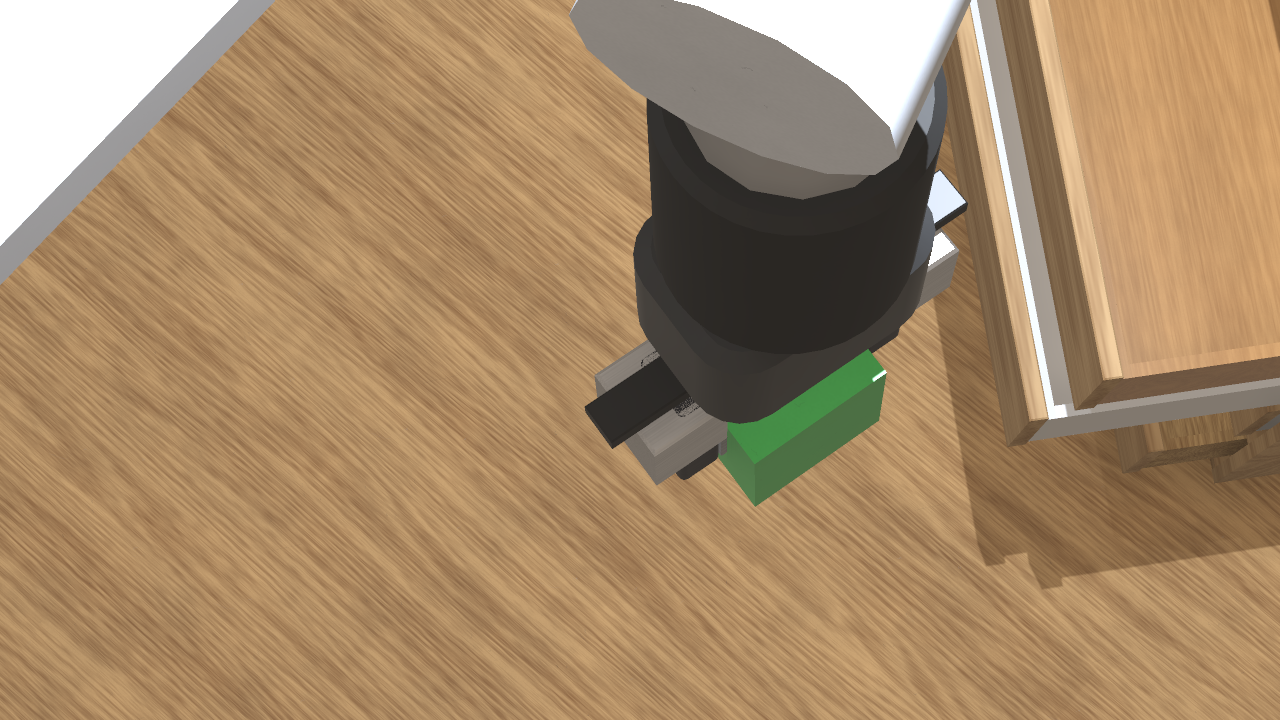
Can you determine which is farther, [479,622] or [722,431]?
[479,622]

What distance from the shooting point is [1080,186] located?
53.26 inches

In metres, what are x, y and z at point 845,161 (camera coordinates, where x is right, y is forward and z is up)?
(0.038, 0.432, 0.037)

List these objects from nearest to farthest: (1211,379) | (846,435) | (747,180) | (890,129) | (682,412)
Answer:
(890,129) → (747,180) → (682,412) → (846,435) → (1211,379)

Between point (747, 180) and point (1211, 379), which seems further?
point (1211, 379)

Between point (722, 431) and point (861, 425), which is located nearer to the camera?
point (722, 431)

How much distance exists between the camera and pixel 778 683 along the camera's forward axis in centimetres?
170.4

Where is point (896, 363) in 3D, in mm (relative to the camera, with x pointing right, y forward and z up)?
(193, 1755, -3)

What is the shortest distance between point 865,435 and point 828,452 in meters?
1.068

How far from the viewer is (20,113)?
2.663 ft

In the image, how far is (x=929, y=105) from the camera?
0.492m

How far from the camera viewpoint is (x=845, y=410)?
2.141 feet

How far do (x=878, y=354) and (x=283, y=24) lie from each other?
1.728 ft

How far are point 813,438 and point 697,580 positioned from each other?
1.073 meters

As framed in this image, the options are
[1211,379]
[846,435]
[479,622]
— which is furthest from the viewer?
[479,622]

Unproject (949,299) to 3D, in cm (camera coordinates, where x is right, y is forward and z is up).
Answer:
(23.4, 176.6, 4.6)

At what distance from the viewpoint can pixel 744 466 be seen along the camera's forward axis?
2.153ft

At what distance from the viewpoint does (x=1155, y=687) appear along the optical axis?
5.590 ft

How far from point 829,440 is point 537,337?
1.097 m

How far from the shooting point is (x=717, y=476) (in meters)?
1.737

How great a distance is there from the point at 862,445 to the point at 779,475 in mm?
1081

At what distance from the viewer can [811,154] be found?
437 millimetres

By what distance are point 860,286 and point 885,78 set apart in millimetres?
127
